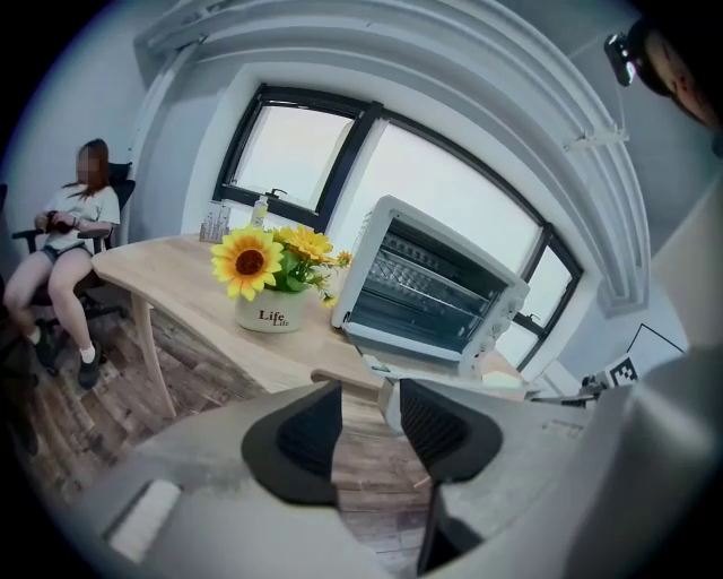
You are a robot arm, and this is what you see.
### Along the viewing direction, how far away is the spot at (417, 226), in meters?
0.263 m

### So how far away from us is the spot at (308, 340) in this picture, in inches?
11.2 in

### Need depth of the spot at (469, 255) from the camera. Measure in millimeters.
283 mm

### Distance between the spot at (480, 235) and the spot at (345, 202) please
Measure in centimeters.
102.3 cm

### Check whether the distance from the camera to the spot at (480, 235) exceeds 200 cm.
No

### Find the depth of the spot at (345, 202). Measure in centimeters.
106.7 cm

